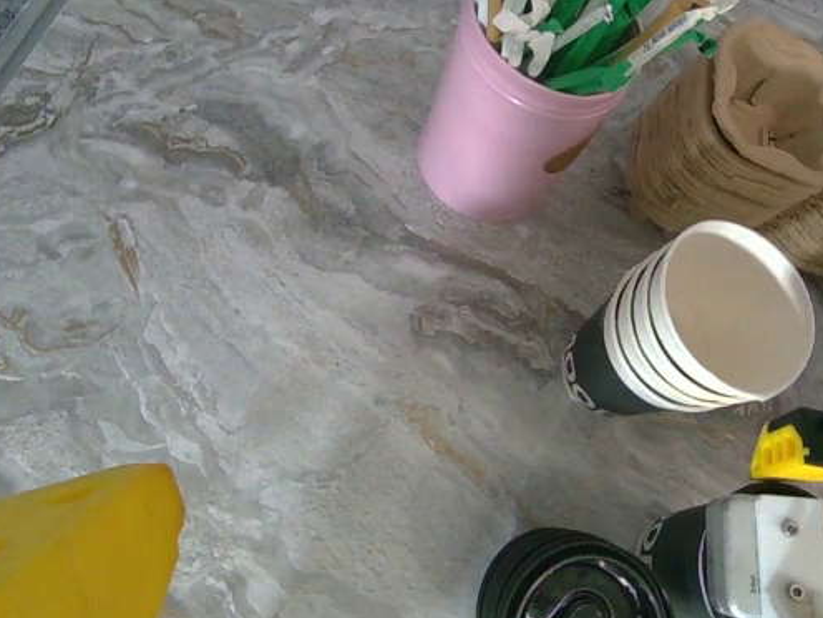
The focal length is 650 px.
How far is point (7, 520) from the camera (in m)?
0.073
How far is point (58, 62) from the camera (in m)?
0.436
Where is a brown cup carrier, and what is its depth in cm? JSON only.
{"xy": [822, 152], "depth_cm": 41.5}
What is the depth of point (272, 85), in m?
0.473
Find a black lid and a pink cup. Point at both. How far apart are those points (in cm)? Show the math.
Black lid: pixel (560, 590), depth ≈ 33.4 cm
Pink cup: pixel (501, 135), depth ≈ 38.4 cm
Difference in the image plane ≈ 24.5 cm
Depth difference = 38.4 - 33.4 = 5.0 cm
Total distance = √(difference in the image plane² + depth difference²) = √(24.5² + 5.0²) = 25.0 cm
